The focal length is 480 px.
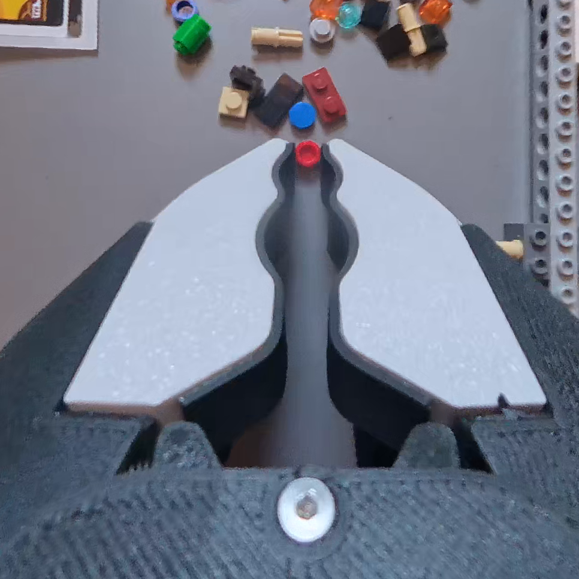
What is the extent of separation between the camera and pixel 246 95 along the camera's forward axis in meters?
0.136

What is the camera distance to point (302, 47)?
138mm

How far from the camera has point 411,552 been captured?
0.053 m

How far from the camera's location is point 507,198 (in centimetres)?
14.8

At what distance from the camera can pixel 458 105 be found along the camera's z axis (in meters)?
0.143

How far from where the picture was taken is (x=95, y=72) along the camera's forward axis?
0.138 meters

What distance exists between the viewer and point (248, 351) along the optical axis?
0.246 feet

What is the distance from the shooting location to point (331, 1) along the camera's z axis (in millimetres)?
133

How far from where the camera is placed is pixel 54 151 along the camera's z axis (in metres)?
0.141
